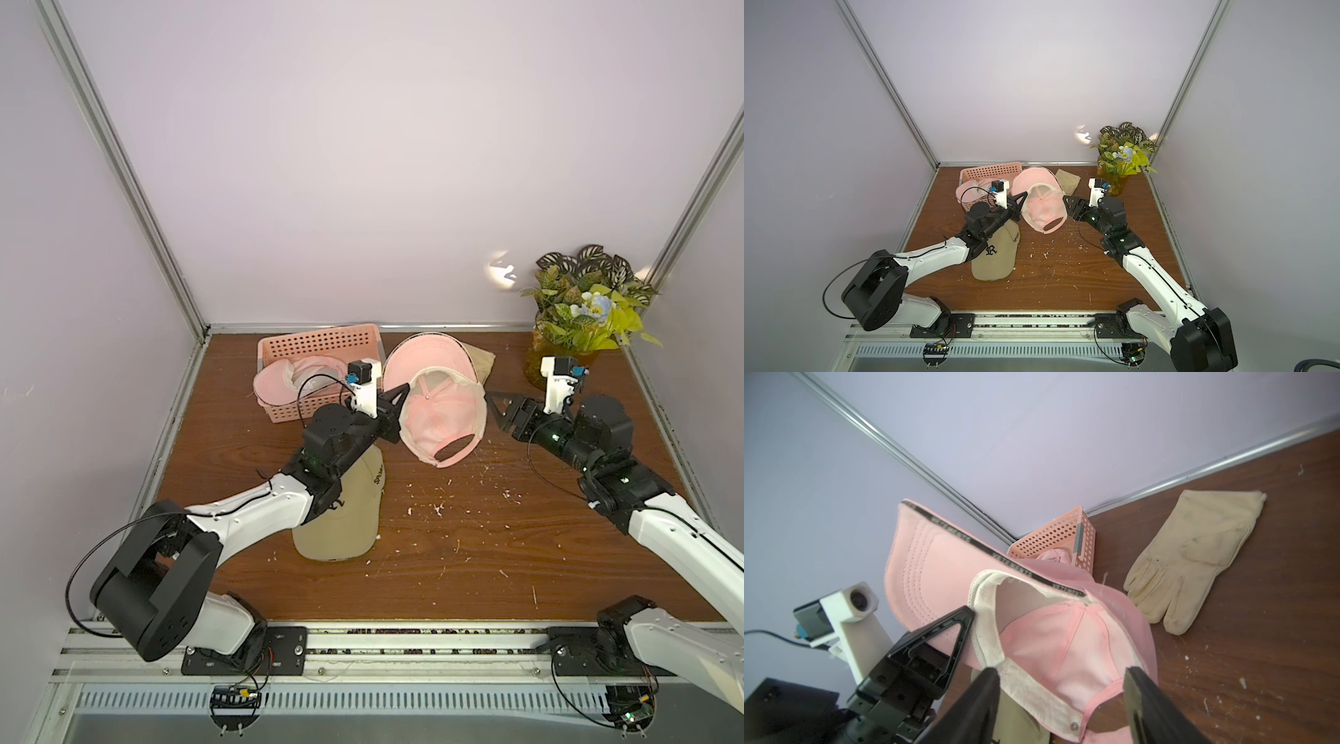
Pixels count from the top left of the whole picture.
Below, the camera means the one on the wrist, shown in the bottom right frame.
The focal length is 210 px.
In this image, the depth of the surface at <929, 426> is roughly 548 millimetres.
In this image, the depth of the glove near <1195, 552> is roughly 330 millimetres.
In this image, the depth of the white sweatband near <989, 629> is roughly 219 millimetres.
